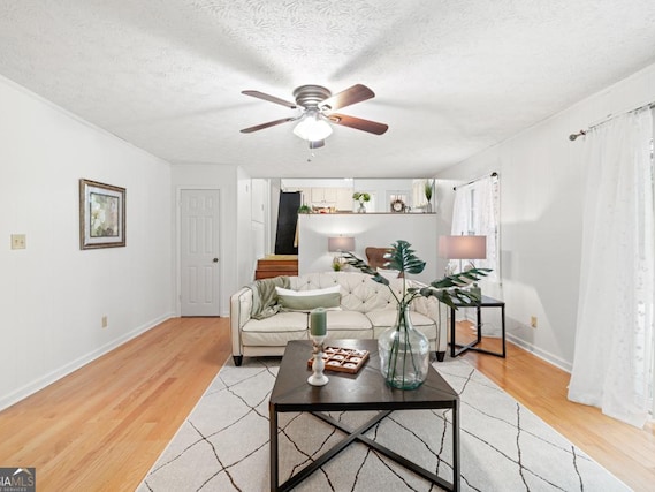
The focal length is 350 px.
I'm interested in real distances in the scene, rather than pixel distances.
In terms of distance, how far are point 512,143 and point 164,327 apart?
5.00 meters

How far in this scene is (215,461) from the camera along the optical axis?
6.09 ft

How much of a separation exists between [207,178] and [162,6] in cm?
384

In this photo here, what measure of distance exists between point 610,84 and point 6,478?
455 cm

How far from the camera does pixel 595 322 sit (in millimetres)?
2546

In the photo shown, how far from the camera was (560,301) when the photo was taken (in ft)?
10.4

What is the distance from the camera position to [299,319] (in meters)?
3.32

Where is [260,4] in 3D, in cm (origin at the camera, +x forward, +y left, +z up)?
(173, 33, 120)

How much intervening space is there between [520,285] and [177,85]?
3.82 m

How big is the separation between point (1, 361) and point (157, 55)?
7.89ft

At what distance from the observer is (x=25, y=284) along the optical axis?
8.99 ft

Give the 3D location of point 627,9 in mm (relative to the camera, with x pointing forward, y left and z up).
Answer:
(1747, -1523, 1196)

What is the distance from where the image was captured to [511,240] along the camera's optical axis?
3963 millimetres

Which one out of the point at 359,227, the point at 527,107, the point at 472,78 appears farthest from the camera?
the point at 359,227

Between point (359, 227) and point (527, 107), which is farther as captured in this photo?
point (359, 227)

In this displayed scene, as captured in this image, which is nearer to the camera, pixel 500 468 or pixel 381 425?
pixel 500 468

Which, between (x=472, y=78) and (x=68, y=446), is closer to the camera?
(x=68, y=446)

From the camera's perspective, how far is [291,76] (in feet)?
8.16

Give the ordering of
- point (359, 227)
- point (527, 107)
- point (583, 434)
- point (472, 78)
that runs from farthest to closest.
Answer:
1. point (359, 227)
2. point (527, 107)
3. point (472, 78)
4. point (583, 434)

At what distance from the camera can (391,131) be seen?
383 centimetres

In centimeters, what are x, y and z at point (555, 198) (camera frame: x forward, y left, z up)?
(326, -215, 45)

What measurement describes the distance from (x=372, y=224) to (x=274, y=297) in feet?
10.7

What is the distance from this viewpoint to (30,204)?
279cm
